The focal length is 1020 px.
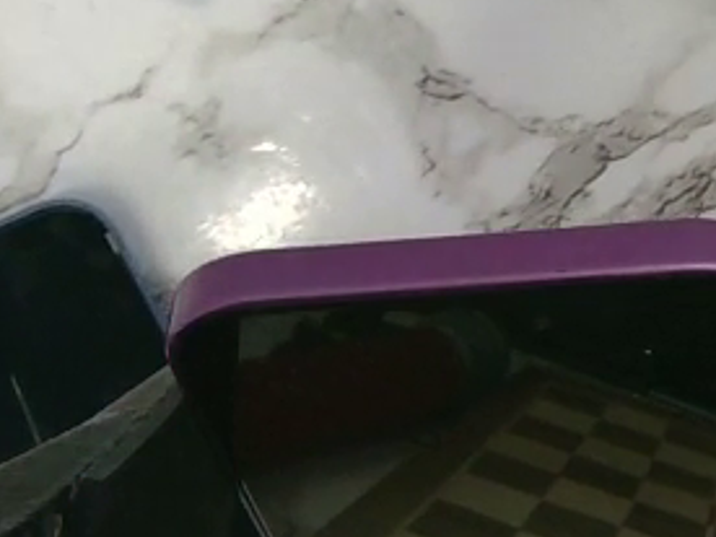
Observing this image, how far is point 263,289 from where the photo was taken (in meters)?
0.111

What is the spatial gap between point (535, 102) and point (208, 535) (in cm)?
17.1

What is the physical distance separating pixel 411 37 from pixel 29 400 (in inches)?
4.94

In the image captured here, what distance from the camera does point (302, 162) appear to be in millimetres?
260

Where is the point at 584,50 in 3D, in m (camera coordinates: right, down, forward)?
(0.063, -0.060, 0.275)

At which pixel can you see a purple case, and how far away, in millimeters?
(481,463), 133 millimeters

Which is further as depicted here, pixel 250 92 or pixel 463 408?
pixel 250 92

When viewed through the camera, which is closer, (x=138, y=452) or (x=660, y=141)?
(x=138, y=452)

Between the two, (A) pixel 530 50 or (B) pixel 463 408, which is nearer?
(B) pixel 463 408

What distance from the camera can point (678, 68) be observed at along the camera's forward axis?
0.281 meters

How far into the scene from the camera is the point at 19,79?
24.7cm

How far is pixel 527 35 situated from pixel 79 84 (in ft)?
0.373

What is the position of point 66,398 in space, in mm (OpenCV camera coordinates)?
(-63, 29, 241)

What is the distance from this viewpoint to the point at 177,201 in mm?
254

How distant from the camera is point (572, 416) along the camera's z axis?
12.5 centimetres

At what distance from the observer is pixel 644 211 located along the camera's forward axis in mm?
279

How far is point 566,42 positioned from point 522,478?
0.555 ft

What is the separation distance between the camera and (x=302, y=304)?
111 millimetres
